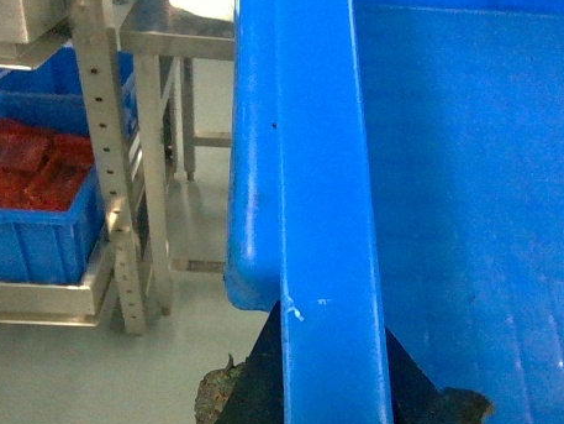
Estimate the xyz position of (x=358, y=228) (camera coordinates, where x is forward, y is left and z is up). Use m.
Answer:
(0.074, -0.011, -0.002)

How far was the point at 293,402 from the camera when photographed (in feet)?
0.22

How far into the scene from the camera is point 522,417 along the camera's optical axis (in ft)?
0.72

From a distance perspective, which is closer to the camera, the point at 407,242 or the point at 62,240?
the point at 407,242

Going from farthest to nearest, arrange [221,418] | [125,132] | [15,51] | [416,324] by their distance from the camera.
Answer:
1. [125,132]
2. [15,51]
3. [416,324]
4. [221,418]

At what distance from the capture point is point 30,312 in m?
0.92

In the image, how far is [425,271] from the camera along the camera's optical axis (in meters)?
0.24

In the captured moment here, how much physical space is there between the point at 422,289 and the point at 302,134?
0.18m

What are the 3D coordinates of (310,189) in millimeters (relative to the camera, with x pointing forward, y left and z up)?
(76, -4, 3)

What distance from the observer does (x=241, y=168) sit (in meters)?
0.09

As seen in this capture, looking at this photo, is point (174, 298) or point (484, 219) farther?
point (174, 298)

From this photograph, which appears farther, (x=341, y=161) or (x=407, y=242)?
(x=407, y=242)

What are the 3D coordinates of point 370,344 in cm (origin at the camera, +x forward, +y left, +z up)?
(6.9, -1.2, -1.8)

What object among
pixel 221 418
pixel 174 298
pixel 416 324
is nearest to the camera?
pixel 221 418

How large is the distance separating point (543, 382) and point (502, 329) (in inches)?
1.10

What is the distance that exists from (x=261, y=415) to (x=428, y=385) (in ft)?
0.08

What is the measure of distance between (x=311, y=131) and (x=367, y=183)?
0.01m

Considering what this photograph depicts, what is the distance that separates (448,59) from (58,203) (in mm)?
906

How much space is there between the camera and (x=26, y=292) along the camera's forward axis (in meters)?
0.90

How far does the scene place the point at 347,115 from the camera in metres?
0.08

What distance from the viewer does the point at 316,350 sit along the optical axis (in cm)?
6.9

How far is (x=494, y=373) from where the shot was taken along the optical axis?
226 mm

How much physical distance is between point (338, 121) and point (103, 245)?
3.217ft
